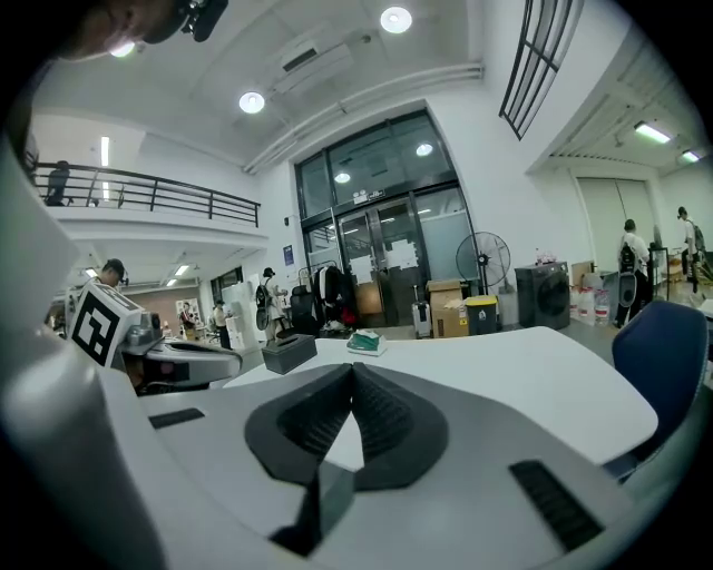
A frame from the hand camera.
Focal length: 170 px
In the depth comparison of pixel x=355, y=202 and pixel x=480, y=215, the closer one is pixel x=480, y=215.
In the depth comparison of pixel x=343, y=153 and pixel x=472, y=237, the closer one is pixel x=472, y=237.
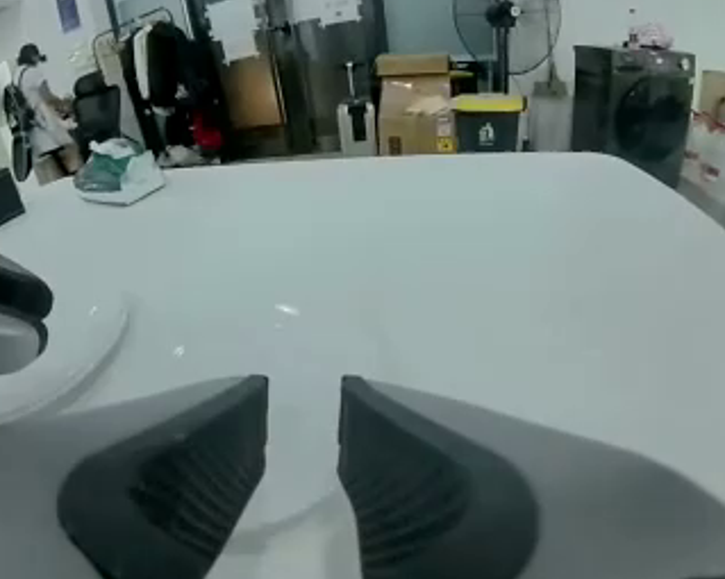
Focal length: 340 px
In the depth comparison of pixel x=582, y=80 and pixel x=189, y=5, the closer one is pixel x=582, y=80.
In the depth comparison of pixel x=580, y=334 and pixel x=439, y=150, the closer one is pixel x=580, y=334.
